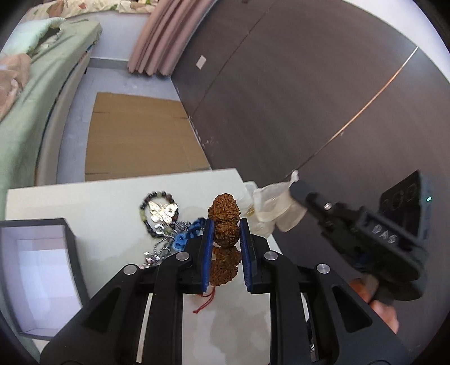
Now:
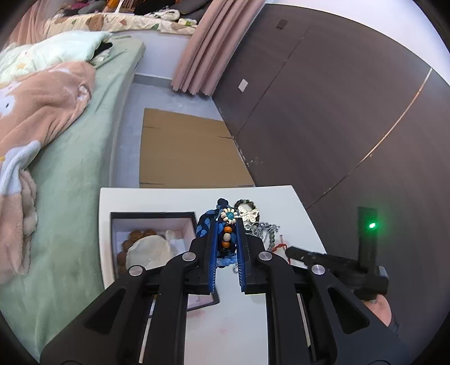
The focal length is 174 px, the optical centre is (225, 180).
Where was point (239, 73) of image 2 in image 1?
[199, 49]
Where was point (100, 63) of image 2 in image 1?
[44, 50]
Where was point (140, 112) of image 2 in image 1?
[92, 97]
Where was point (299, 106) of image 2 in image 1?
[259, 79]
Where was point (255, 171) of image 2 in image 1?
[210, 152]
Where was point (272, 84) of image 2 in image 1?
[231, 59]
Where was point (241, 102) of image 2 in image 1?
[198, 80]
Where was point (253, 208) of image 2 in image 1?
[170, 202]
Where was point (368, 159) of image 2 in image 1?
[339, 138]
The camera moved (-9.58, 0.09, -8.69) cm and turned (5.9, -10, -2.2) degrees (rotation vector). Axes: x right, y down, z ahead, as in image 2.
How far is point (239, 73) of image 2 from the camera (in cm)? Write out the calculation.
Match in image 1: (199, 49)
Lens distortion: too large to triangulate
Estimated depth ≈ 129.2 cm
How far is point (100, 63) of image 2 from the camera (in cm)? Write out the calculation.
Match in image 1: (44, 50)
Lens distortion: too large to triangulate
Estimated depth ≈ 44.0 cm
